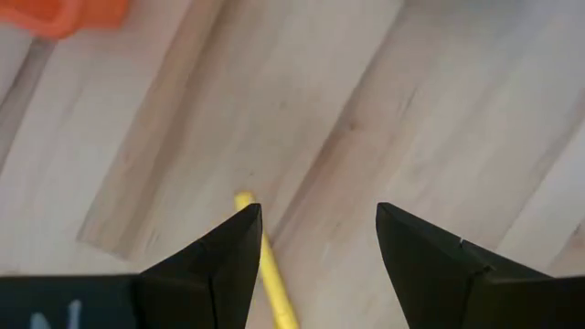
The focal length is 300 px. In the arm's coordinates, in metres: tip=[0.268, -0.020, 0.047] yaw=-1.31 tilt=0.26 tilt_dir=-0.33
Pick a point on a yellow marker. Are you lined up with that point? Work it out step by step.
Yellow marker: at (269, 261)
Where the gripper would land: (298, 188)
Offset right in the picture ≈ -0.018 m
Offset up in the picture ≈ -0.043 m
Picture right, in the arm's axes = (cos(yaw), sin(yaw)) = (cos(-1.31), sin(-1.31)) = (0.258, -0.966)
Picture up, in the arm's axes = (-sin(yaw), cos(yaw)) = (0.966, 0.258)
Move = offset right × picture right + offset up × picture up = -0.018 × (0.258, -0.966) + (-0.043) × (0.966, 0.258) = (-0.046, 0.006) m
New position = tip + move = (0.268, -0.020) + (-0.046, 0.006) = (0.222, -0.014) m
Length of the move = √((-0.046)² + 0.006²) = 0.046 m
Lined up (within 0.02 m)? 0.046 ≥ 0.02, so no
